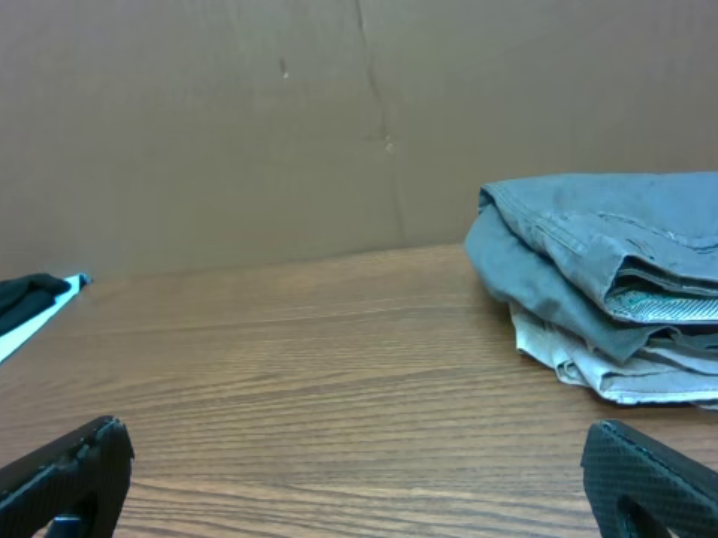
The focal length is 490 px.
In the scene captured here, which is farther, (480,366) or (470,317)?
(470,317)

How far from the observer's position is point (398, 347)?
44.7 centimetres

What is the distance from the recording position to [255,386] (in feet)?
1.44

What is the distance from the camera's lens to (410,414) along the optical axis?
36.6 centimetres

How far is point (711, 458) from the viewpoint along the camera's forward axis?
11.10 inches

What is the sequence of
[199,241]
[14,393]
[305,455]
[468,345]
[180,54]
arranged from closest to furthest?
[305,455] → [468,345] → [14,393] → [180,54] → [199,241]

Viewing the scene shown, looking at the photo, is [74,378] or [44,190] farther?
[44,190]

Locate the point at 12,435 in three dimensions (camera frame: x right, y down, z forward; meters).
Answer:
(-0.322, 0.155, 0.445)

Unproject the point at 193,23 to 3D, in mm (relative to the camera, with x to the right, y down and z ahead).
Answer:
(-191, -284, 554)

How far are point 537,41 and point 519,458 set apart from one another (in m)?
0.42

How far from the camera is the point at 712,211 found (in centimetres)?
40.2

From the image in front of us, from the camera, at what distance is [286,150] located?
2.007 ft

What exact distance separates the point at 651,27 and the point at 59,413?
70.2 cm

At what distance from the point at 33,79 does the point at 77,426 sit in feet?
1.52

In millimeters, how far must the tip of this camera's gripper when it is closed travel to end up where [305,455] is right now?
278

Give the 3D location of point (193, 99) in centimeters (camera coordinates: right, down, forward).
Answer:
(-20.5, -21.1, 59.8)

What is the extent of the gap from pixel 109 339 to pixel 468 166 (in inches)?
18.98

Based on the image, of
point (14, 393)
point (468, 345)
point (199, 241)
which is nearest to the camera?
point (468, 345)

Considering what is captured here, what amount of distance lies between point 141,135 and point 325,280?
0.31 meters

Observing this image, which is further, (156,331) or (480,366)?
(156,331)

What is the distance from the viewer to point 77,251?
754mm

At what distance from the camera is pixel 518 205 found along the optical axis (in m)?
0.43

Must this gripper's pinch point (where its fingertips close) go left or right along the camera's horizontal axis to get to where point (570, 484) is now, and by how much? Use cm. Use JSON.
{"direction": "right", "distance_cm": 12.6}

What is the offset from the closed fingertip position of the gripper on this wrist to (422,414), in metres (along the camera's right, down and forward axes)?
(0.048, 0.075, 0.268)

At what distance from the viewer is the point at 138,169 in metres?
0.66

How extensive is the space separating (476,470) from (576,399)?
0.09m

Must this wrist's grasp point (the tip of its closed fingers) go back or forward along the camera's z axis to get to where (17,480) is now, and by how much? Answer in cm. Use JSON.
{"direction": "back", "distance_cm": 2.9}
